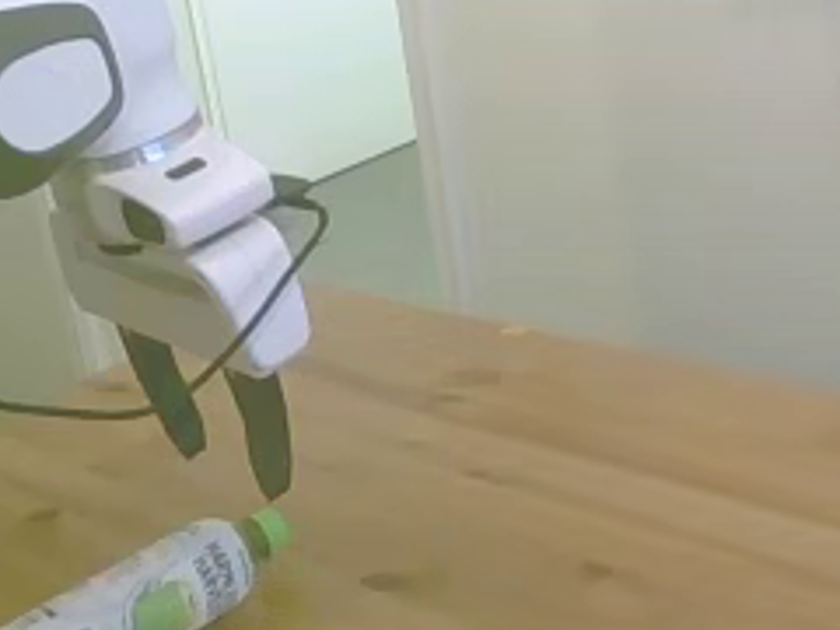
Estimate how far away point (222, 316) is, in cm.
69.9
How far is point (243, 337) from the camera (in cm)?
68.6
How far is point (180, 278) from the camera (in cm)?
72.1
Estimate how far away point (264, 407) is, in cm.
74.6
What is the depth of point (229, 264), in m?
0.68
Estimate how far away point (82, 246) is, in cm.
79.2
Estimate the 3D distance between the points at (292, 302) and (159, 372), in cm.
15.5
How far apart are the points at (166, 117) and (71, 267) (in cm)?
15.8
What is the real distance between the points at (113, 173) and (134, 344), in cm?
15.5
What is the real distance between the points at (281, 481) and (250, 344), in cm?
12.4
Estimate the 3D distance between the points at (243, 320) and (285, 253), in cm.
4.0
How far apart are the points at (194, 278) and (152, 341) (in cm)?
11.6
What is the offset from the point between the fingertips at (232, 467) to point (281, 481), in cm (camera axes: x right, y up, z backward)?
3.4, 0.1, 3.5
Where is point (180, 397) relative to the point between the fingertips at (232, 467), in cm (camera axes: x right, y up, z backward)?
-3.4, 3.8, -1.6
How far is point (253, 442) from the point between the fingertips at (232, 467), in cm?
6.7
